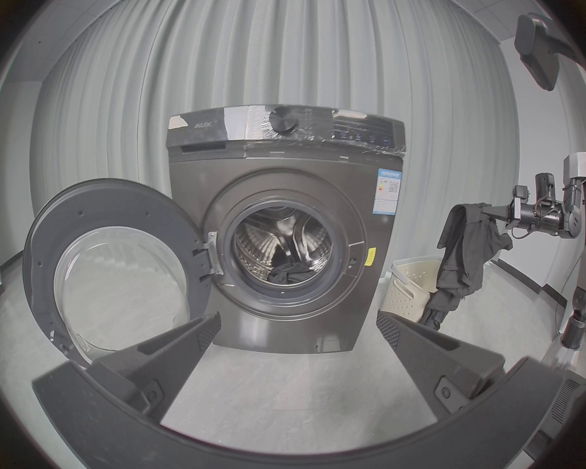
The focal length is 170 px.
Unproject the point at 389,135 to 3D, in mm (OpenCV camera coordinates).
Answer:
(222, -228, 312)

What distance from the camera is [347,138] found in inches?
12.43

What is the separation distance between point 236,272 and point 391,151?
0.516m

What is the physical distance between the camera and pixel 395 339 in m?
0.076

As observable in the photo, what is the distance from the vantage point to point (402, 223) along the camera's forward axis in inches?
39.42

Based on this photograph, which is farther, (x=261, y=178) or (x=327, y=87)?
(x=327, y=87)

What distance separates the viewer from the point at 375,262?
0.436m

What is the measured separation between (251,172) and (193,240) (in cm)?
20.8

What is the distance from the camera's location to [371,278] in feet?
1.493

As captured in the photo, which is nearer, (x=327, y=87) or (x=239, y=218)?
(x=239, y=218)

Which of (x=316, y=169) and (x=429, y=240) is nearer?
(x=316, y=169)

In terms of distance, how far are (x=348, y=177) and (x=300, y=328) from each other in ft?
1.640

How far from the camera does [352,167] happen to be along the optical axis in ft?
1.132

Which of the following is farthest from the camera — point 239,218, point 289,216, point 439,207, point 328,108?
point 439,207

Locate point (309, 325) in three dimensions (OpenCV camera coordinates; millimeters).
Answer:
(55, 311, 526)

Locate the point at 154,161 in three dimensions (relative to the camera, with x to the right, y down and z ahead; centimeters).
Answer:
(-84.7, -43.7, 77.5)

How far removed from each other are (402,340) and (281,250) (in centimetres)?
69.8

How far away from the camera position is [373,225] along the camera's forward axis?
0.397 m

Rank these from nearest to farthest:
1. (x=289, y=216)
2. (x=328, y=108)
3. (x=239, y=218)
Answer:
(x=328, y=108), (x=239, y=218), (x=289, y=216)

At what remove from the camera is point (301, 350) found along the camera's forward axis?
584 mm

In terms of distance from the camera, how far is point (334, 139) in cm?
31.7

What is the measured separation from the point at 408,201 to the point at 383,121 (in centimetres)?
85.1

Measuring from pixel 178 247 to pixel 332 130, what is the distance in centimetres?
42.6
